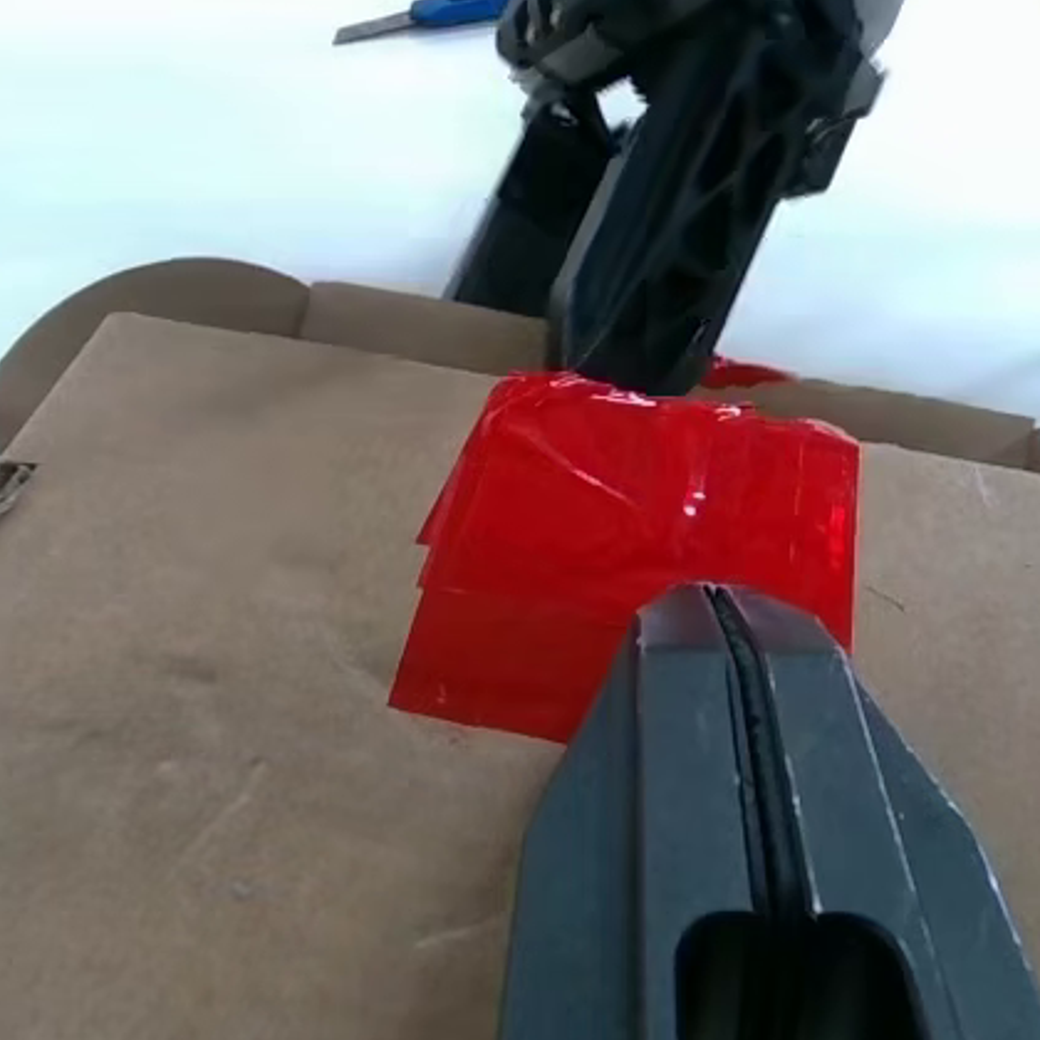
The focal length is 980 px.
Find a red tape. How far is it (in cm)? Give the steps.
Pixel: (620, 541)
Endpoints: (419, 535), (854, 606)
Size in the image = sqrt((854 - 419)^2 + (606 - 535)^2) = 441 px
Actual size ≈ 5.2 cm
Depth = focal length * actual size / size in the image = 980 * 5.2 / 441 = 11.6 cm
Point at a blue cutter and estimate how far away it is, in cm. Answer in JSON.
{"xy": [432, 8], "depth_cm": 32.6}
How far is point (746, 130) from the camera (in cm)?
14.9
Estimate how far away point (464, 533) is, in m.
0.113
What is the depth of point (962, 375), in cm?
24.7
